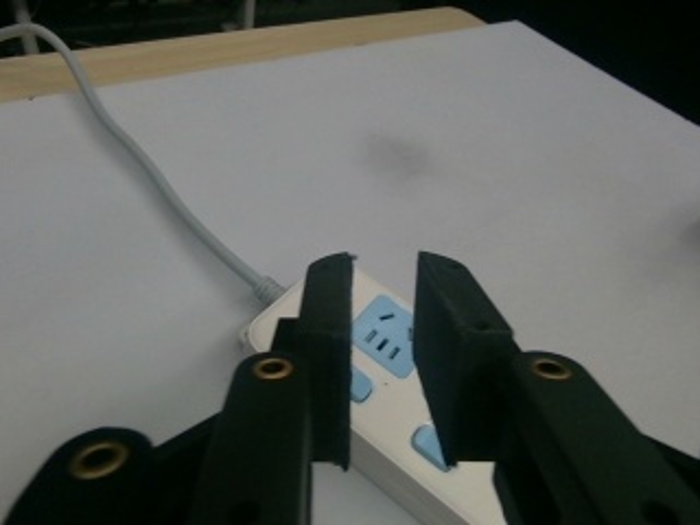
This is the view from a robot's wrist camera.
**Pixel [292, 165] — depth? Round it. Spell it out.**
Thirty-three centimetres

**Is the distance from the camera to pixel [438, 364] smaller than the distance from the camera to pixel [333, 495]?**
Yes

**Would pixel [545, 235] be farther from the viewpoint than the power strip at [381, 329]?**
Yes

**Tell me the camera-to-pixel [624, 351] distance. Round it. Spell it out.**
Twenty-nine centimetres

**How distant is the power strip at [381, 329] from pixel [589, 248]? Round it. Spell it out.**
Twenty centimetres

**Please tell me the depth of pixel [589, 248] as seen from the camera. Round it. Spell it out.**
Thirty-four centimetres

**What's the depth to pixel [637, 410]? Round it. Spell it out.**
Twenty-six centimetres

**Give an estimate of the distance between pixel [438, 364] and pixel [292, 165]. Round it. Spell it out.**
Twenty-seven centimetres

